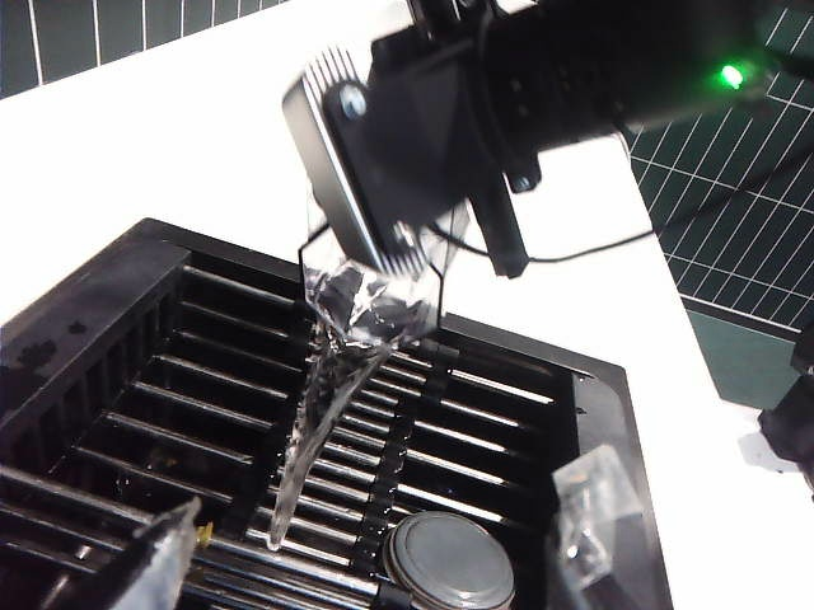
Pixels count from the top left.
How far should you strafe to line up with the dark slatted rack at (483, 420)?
Probably 2.3 in to the right.
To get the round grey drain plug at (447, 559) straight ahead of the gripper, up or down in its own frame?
Go down.
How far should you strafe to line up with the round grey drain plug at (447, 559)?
Probably 1.0 in to the right.
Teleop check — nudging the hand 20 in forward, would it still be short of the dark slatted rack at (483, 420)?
no
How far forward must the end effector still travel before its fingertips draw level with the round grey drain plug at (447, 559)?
About 6.4 in along the axis.
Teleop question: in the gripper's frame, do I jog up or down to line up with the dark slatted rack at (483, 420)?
Shift down.
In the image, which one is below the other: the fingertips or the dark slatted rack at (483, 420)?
In the image, the fingertips are below the dark slatted rack at (483, 420).
